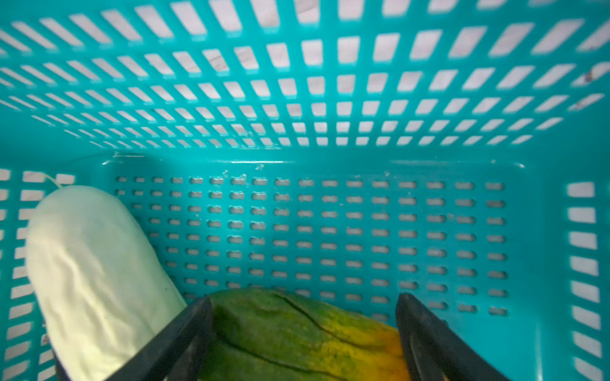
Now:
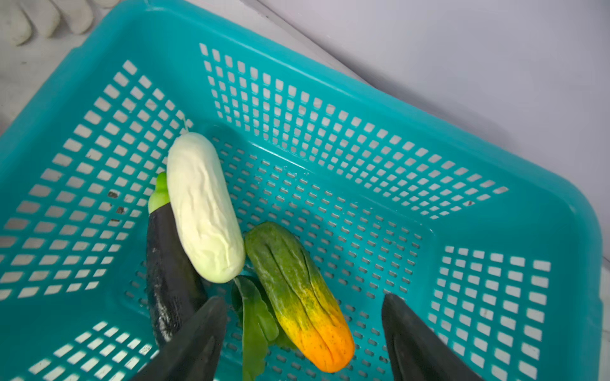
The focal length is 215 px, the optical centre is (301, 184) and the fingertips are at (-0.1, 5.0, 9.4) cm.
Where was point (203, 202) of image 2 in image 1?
[77, 316]
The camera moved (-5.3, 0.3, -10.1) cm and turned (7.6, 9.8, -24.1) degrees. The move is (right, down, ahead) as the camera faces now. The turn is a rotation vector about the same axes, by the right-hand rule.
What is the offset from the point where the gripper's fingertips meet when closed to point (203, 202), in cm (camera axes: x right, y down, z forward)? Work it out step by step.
Same point in image 1: (77, 316)
Lens distortion: small
With the camera's turn undone = (77, 316) rotated by (-7.6, -9.8, 24.1) degrees = (-101, 247)
Disparity in x = -101 - 203 = -304 px
Pixels from centre = -101 - 301 = -402 px
Depth = (focal length * move right - pixels from centre * move ahead) / disparity = (215 * (-5.3) - (-402) * (-10.1)) / (-304) = (-1139.5 - 4060.2) / (-304) = -5199.7 / (-304) = 17.1 cm
Right of the camera = (x - centre x) * depth / focal length = (203 - 301) * 17.1 / 215 = -7.8 cm
Down from the camera = (y - centre y) * depth / focal length = (202 - 184) * 17.1 / 215 = 1.4 cm
Offset = (right, down, depth) - fingertips = (-7.8, 1.4, 17.1) - (-0.1, 5.0, 9.4) = (-7.7, -3.6, 7.7) cm
Between the fingers? no
